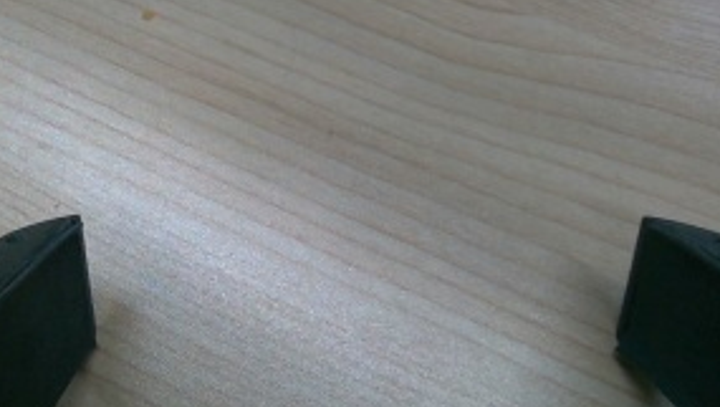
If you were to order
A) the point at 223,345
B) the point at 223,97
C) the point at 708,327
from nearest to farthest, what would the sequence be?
the point at 708,327 < the point at 223,345 < the point at 223,97

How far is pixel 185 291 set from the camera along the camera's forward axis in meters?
0.098

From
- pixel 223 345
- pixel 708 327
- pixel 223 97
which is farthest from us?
pixel 223 97

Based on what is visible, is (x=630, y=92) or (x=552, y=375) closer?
(x=552, y=375)

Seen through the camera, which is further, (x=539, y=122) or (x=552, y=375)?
(x=539, y=122)

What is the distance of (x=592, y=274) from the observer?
10.6 cm

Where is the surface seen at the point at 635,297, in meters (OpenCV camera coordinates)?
(0.040, 0.014, 0.084)

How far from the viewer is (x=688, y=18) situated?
13.7 centimetres

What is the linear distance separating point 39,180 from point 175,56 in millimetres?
40

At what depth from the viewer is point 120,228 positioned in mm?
102

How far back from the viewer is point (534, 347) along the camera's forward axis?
0.099 metres

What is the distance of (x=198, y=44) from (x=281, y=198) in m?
0.045

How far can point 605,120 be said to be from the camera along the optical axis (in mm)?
122

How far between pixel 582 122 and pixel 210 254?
0.269 ft

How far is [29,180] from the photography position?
0.343 feet

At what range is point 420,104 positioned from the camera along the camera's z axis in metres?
0.120

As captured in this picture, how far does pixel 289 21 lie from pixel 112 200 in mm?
58

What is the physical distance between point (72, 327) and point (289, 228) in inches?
1.69

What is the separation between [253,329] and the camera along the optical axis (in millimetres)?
96

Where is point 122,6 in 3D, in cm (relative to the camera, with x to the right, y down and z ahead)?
(-5.7, -4.8, 12.7)

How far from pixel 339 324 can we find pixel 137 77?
0.071 m

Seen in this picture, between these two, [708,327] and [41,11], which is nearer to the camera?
[708,327]

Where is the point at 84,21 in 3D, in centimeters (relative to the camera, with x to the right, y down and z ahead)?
(-6.5, -4.3, 12.4)
